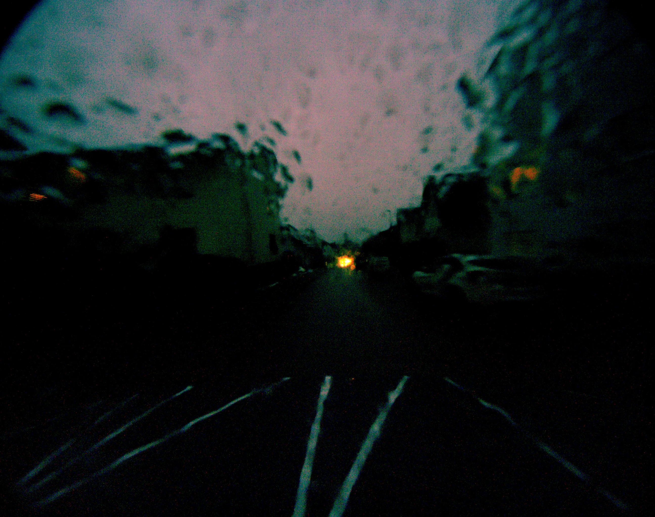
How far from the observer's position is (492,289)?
16.3 feet

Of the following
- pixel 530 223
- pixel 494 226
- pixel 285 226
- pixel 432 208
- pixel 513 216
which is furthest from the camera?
pixel 285 226

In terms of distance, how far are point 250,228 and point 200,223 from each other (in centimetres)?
350

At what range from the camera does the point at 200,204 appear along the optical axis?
34.2 ft

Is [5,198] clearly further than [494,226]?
Yes

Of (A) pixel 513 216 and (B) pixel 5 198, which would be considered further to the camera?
(B) pixel 5 198

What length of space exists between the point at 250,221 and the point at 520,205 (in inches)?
514

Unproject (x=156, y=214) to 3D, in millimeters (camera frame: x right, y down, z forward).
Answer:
(-7986, -2165, 10655)

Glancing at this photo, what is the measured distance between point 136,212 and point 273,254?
8.73 m

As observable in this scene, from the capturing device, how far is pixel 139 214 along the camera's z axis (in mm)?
10722

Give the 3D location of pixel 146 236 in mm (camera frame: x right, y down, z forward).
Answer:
(-8545, -1147, 10789)

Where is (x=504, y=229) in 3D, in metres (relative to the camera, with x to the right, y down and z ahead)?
(7.32, -1.31, 9.60)

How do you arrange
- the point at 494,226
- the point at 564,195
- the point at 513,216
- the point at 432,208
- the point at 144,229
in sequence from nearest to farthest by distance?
1. the point at 564,195
2. the point at 513,216
3. the point at 494,226
4. the point at 144,229
5. the point at 432,208

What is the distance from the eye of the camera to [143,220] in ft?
35.1

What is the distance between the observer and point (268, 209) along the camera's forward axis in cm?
1789

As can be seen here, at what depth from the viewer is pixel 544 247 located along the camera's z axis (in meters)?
7.76

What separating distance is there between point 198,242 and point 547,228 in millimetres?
13569

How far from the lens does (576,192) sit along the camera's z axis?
6.70m

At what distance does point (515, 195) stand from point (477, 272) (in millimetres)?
6314

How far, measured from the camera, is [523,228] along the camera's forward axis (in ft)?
28.3

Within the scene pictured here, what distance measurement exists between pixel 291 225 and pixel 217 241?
42.1 m

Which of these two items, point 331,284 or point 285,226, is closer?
point 331,284

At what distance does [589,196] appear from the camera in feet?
20.9
